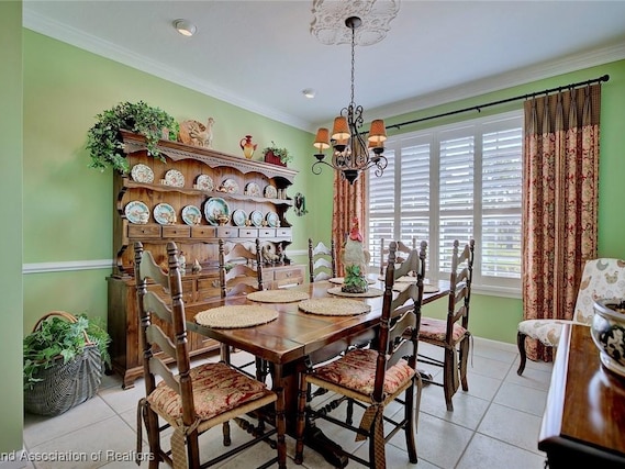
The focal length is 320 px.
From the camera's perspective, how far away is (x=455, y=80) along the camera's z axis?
3498 millimetres

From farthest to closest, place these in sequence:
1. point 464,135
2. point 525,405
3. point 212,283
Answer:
point 464,135 → point 212,283 → point 525,405

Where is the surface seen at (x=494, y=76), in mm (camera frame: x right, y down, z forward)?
(1907, -1658, 3411)

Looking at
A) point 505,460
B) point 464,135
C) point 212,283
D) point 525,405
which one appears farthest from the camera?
point 464,135

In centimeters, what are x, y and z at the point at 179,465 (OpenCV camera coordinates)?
(-53, 93, 128)

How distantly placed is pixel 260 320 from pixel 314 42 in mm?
2378

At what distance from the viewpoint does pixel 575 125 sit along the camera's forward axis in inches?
118

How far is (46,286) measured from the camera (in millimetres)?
2508

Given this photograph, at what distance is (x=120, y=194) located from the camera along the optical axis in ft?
9.03

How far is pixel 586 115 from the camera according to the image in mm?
2953

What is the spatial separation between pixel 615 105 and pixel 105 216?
462 cm

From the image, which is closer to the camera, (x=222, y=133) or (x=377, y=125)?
(x=377, y=125)

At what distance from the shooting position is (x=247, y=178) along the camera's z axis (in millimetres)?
3975

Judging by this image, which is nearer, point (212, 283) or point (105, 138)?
point (105, 138)

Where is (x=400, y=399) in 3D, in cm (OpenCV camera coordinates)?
(65, 122, 240)

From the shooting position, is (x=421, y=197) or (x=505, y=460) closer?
(x=505, y=460)

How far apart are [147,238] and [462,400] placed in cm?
288

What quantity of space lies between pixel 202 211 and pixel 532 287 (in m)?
3.41

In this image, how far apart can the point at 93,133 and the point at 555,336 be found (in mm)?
3978

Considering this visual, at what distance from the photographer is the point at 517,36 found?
272cm

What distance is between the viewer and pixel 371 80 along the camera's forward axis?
11.4 ft

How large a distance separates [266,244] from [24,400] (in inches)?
104

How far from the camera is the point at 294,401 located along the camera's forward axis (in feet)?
6.22
